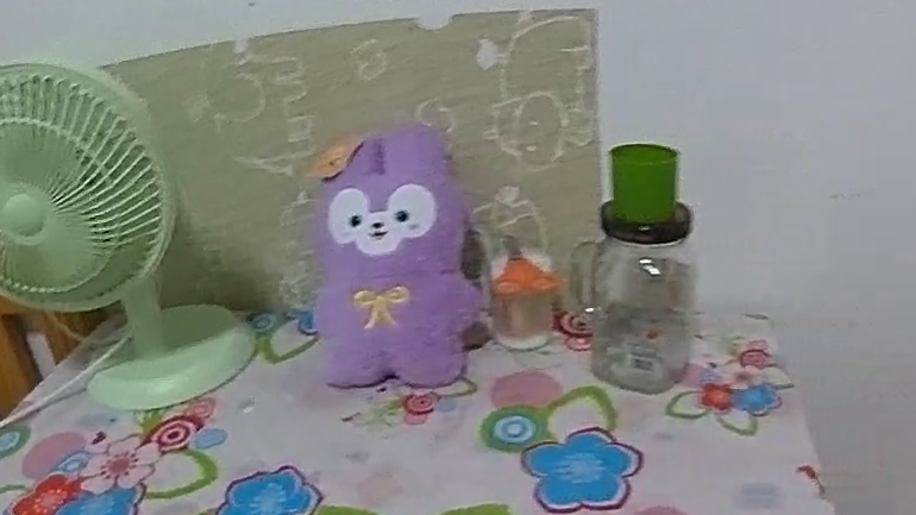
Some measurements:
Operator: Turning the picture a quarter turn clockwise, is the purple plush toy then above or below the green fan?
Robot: below
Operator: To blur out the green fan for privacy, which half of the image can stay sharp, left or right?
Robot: right
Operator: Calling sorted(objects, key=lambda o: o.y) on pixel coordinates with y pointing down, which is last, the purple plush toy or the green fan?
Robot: the purple plush toy
